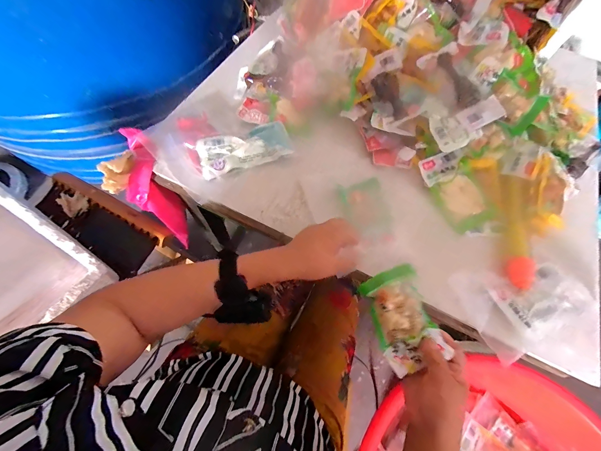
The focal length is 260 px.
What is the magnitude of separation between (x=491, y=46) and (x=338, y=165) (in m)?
0.342

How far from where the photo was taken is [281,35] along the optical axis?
23.65 inches

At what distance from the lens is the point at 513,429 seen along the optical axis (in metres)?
0.677

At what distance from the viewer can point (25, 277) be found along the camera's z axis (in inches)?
19.53

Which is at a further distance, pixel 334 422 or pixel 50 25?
pixel 50 25

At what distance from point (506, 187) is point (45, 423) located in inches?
24.09

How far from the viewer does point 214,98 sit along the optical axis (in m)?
0.532

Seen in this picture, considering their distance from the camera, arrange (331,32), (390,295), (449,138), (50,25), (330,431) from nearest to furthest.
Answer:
1. (390,295)
2. (330,431)
3. (449,138)
4. (331,32)
5. (50,25)

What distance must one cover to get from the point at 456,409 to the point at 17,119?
1085 mm

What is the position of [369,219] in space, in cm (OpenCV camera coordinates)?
(11.3, -1.0, 42.6)

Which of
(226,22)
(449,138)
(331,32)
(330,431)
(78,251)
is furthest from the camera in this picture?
(226,22)

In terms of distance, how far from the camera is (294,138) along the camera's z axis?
0.490m

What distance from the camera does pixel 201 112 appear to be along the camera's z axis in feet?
1.656

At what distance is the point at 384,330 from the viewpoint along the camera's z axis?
33.1 centimetres

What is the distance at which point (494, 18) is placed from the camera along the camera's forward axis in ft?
1.515

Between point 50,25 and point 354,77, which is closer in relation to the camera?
point 354,77

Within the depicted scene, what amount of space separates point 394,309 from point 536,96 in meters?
0.448

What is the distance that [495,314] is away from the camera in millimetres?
372

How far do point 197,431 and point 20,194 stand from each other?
1212 millimetres

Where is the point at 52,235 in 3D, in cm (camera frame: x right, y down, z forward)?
(-43.9, 1.8, 46.2)

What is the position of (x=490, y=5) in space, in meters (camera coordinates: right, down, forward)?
(0.332, -0.384, 0.458)

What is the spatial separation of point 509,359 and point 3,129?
1.235 m
